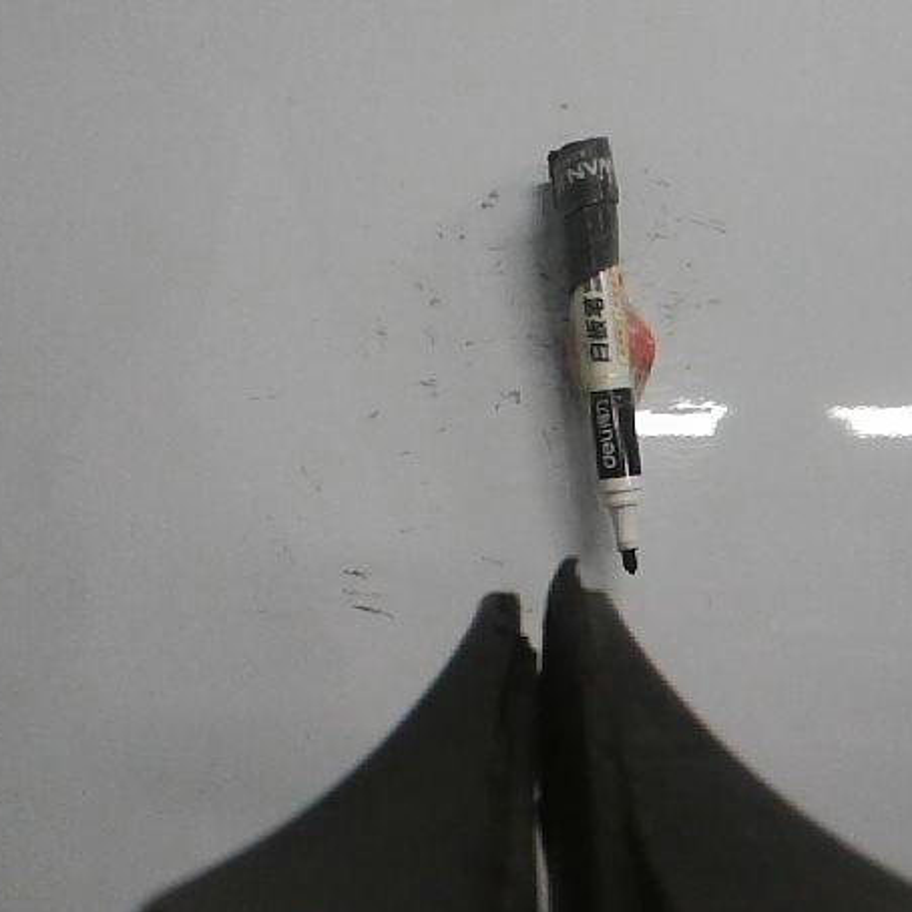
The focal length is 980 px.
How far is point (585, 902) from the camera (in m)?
0.081
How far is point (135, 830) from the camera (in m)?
0.338
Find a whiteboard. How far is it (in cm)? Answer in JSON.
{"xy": [149, 302], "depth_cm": 34.9}
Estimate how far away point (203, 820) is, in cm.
33.8
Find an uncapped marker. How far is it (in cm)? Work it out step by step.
Pixel: (599, 362)
Edge pixels: (585, 140), (638, 556)
Apparent size = sqrt((638 - 585)^2 + (556 - 140)^2) = 419 px
Actual size ≈ 13.9 cm
Distance = focal length * actual size / apparent size = 980 * 13.9 / 419 = 32.5 cm
